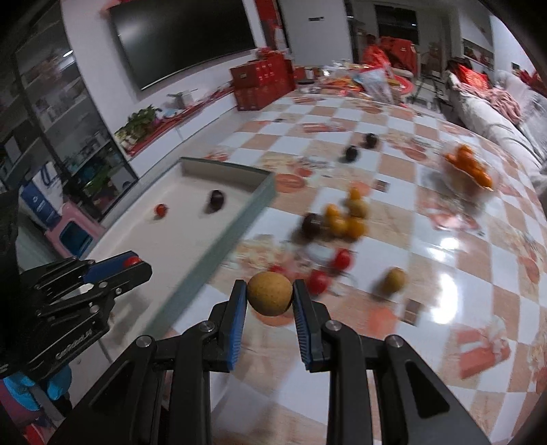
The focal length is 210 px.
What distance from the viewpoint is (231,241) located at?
0.760 ft

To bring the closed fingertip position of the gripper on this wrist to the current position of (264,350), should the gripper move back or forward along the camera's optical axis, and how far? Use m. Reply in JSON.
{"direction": "forward", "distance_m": 0.038}

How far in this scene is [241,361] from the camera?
162 millimetres

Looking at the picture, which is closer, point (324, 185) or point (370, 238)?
point (370, 238)

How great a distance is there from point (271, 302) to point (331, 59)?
4880 mm

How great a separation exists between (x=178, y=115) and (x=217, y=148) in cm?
169.8

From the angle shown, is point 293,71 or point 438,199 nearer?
point 438,199

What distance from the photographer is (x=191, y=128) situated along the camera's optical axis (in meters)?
1.78

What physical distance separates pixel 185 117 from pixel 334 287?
201.3 centimetres

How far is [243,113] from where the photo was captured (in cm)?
207.5

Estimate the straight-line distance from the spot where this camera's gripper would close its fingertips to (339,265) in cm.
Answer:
9.1

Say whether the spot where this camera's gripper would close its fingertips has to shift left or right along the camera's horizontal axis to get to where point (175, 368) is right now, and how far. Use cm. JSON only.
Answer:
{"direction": "left", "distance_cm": 3.2}

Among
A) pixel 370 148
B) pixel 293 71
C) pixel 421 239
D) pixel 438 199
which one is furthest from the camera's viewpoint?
pixel 293 71

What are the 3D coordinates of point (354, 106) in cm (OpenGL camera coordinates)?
(22.4, 33.3, -44.1)

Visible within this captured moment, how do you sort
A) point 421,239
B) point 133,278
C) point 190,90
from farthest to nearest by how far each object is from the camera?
point 190,90 → point 421,239 → point 133,278

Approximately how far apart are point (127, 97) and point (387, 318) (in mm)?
2214

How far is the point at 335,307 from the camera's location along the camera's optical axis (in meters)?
0.18

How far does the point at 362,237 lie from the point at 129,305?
0.959ft

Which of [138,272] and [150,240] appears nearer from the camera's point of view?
[138,272]

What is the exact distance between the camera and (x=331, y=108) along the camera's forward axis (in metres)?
0.45

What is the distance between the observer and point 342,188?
10.70 inches

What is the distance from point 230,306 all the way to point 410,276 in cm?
18.3

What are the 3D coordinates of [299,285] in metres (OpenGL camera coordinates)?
(0.017, -0.028, -0.111)

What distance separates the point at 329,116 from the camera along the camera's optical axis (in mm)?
424

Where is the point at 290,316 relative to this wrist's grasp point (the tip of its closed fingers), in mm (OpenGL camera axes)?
(19, -40, -54)

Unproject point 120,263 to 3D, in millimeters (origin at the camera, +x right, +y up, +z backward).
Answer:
(-134, -27, -155)

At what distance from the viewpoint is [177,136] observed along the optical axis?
168.2 cm
